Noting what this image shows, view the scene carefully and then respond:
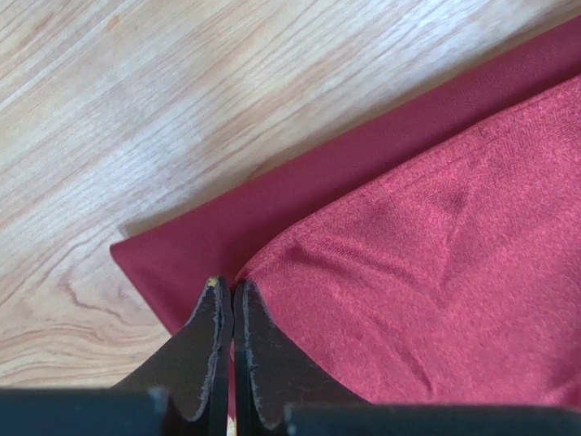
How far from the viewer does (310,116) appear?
150 millimetres

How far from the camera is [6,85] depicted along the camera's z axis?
144mm

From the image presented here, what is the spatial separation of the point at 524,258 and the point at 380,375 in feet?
0.193

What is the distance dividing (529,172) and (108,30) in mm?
122

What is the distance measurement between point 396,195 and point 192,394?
9.7 cm

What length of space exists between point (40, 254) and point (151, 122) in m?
0.059

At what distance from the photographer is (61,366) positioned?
0.600 feet

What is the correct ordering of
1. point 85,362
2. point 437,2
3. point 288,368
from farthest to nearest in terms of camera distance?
point 85,362, point 437,2, point 288,368

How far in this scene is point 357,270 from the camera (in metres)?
0.163

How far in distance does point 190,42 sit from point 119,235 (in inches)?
2.50

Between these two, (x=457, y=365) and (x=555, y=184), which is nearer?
(x=555, y=184)

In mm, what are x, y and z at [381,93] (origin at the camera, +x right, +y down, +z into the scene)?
(24, -34, 149)

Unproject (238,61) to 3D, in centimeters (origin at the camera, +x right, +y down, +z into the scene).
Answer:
(-1.5, -4.3, 14.4)

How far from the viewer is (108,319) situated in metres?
0.175

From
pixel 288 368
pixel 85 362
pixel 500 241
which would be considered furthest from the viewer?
pixel 85 362

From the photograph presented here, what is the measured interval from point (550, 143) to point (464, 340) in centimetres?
6.7

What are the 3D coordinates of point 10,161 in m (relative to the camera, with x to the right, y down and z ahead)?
(-0.085, -0.017, 0.152)

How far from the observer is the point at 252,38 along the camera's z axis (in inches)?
5.58

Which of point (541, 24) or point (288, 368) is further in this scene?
point (541, 24)

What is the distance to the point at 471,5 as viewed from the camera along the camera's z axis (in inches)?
5.54

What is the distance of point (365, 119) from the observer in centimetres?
15.1

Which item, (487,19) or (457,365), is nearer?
(487,19)

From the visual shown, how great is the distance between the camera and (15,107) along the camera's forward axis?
146 mm
